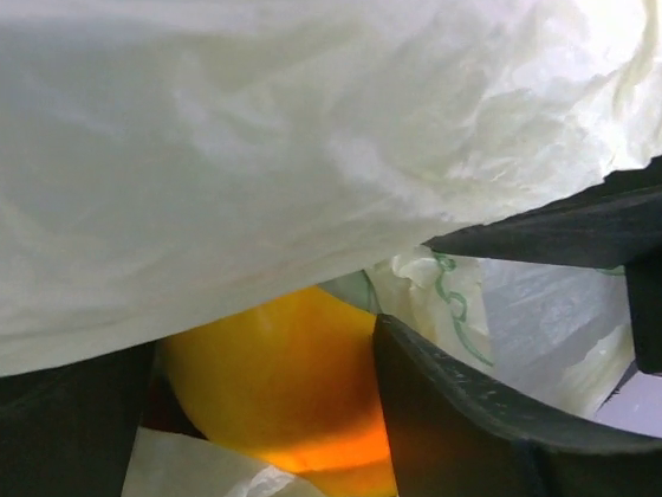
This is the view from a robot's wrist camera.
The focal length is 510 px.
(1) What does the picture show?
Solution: A close-up of black gripper fingers around a smooth yellow-orange object, with crumpled whitish plastic bags around it.
(2) Which has the larger depth value, the point at (615, 362) or the point at (479, 356)?
Solution: the point at (615, 362)
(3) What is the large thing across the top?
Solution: A whitish plastic bag
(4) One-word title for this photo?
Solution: Grasping
(5) What's the camera depth reading for the orange fruit at (286, 383)?
Solution: 12.7 centimetres
